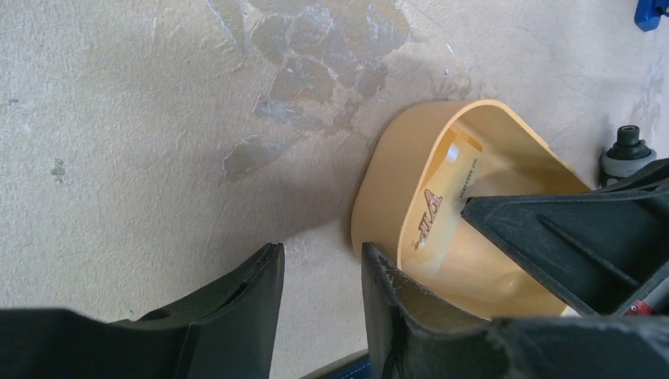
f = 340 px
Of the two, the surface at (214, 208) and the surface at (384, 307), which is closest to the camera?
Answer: the surface at (384, 307)
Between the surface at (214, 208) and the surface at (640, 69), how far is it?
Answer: 40.9 cm
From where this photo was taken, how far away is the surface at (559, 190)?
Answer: 22.1 cm
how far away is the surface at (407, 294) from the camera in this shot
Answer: 8.7 cm
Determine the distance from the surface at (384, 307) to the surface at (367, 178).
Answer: 9.0 cm
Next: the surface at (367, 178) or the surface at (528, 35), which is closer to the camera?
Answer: the surface at (367, 178)
